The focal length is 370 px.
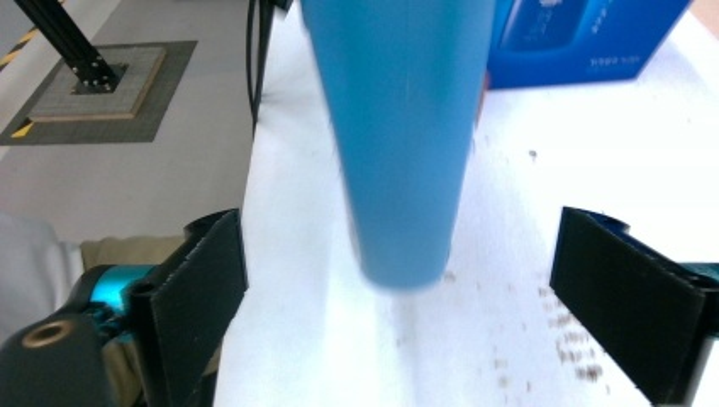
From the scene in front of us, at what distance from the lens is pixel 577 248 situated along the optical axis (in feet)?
0.290

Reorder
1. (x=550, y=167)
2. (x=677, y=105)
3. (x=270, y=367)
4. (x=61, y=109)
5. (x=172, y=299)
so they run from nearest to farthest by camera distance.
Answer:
(x=172, y=299) < (x=270, y=367) < (x=550, y=167) < (x=677, y=105) < (x=61, y=109)

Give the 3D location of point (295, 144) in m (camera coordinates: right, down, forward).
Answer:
(-0.060, -0.056, 0.353)

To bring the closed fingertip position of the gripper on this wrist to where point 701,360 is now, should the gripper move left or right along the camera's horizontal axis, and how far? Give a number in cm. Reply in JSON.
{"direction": "right", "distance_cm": 4.6}

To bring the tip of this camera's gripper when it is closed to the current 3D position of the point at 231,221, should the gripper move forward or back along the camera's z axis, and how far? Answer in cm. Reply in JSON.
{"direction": "back", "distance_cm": 2.1}

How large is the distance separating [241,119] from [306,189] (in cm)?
113.6

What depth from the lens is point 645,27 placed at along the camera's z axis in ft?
1.060

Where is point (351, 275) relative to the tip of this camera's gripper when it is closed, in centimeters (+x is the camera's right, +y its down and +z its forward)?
(-1.4, 4.7, 16.3)

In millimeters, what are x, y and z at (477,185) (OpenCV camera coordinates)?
(101, -15, 314)

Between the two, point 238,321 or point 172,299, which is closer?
point 172,299

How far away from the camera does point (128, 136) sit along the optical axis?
1.343m

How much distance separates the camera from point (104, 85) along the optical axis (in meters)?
1.479

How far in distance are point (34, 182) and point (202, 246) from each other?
1.593 meters

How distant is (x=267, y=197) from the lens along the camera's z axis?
1.053 feet

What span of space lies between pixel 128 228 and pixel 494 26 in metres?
1.169

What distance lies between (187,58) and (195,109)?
0.358 meters

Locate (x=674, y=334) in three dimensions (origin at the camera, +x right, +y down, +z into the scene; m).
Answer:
(0.053, 0.022, 0.062)

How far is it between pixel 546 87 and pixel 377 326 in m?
0.296

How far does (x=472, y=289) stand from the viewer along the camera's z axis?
0.264 metres

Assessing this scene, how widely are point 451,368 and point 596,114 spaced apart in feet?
0.920

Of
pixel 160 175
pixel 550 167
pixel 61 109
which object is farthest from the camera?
pixel 61 109

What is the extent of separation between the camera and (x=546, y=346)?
23.8 centimetres

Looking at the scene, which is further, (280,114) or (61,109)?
(61,109)

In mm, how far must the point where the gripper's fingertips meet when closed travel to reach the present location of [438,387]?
165

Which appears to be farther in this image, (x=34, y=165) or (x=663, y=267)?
(x=34, y=165)

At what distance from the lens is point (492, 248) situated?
0.280m

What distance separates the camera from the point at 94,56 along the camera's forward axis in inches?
54.44
